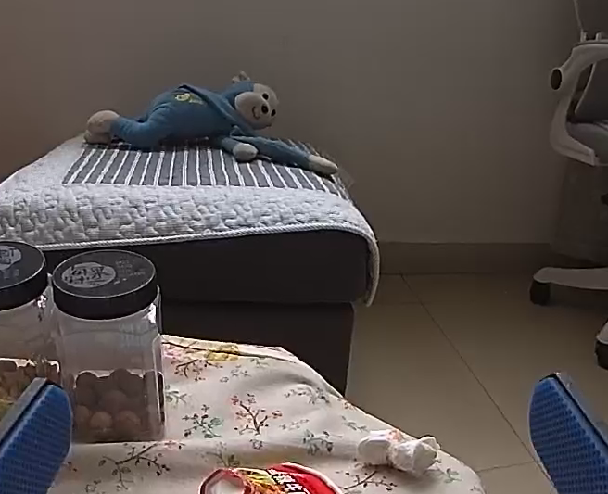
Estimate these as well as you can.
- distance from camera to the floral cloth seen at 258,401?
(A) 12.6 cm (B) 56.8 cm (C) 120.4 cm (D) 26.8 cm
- (B) 56.8 cm
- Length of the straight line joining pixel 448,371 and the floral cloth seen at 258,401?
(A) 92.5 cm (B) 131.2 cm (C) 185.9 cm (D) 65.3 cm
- (D) 65.3 cm
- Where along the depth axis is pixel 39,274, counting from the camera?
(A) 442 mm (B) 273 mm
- (A) 442 mm
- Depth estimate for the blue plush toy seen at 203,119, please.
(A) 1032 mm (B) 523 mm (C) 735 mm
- (A) 1032 mm
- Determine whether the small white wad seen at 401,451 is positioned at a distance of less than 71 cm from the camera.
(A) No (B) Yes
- (B) Yes
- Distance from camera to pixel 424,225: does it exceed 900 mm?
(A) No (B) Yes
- (B) Yes
